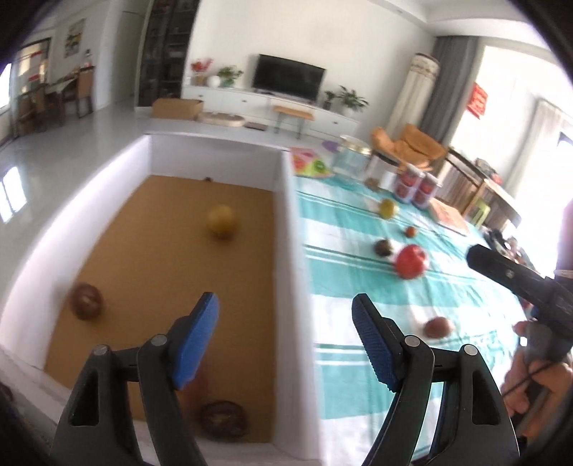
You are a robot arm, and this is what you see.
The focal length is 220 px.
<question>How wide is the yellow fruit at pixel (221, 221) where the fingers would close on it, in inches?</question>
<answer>approximately 1.9 inches</answer>
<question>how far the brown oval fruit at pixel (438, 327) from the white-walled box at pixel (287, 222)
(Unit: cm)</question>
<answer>approximately 29.5 centimeters</answer>
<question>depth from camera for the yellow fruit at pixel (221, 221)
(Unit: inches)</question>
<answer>approximately 12.5 inches</answer>
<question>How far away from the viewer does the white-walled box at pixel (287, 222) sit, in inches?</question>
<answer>approximately 10.5 inches</answer>
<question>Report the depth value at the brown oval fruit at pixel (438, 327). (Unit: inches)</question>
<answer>approximately 10.7 inches</answer>
